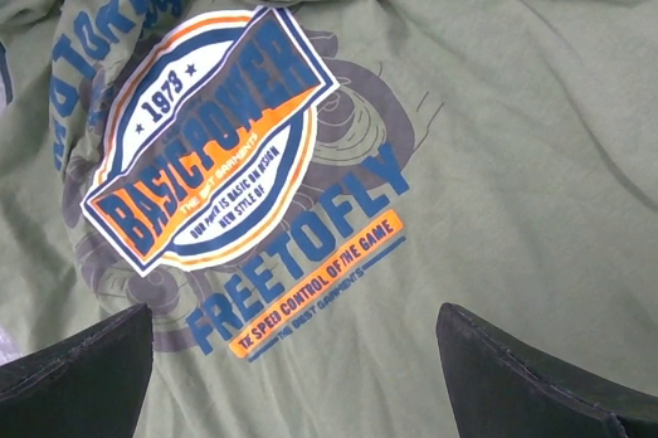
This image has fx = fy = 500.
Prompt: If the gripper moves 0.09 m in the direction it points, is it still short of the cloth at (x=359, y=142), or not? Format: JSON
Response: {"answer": true}

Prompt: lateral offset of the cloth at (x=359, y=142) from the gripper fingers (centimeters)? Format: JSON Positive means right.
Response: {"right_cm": 2.9}

